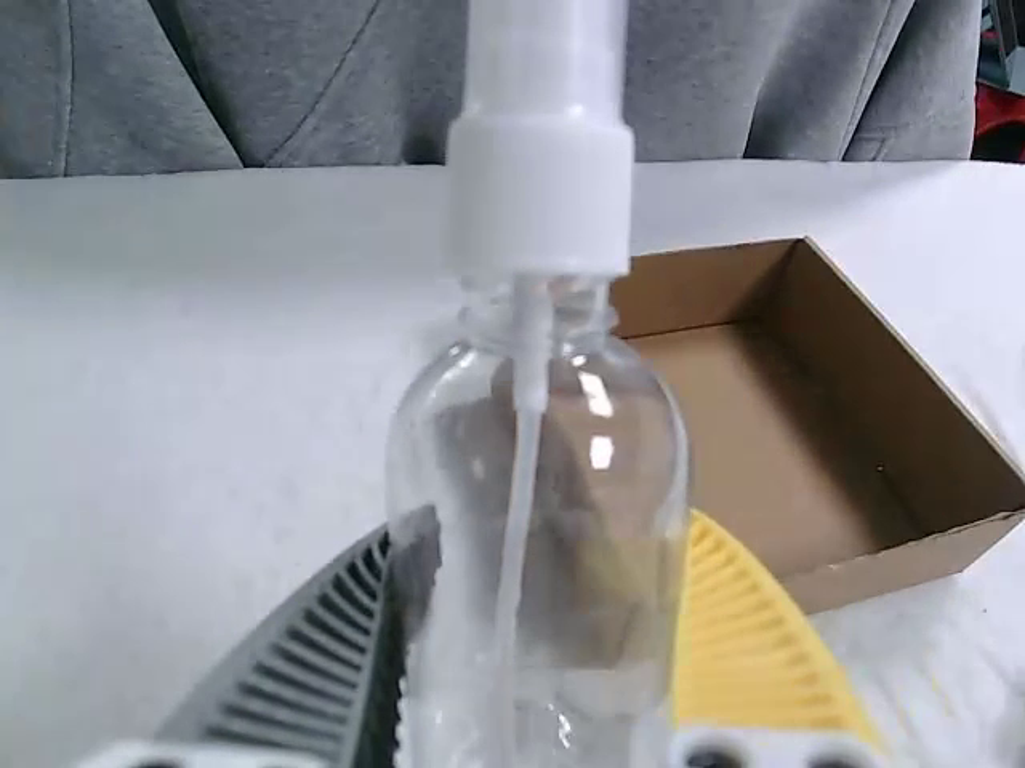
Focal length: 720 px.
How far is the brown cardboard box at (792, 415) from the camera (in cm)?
27.8
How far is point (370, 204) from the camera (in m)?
0.410
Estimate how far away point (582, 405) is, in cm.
11.7
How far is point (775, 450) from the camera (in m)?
0.311
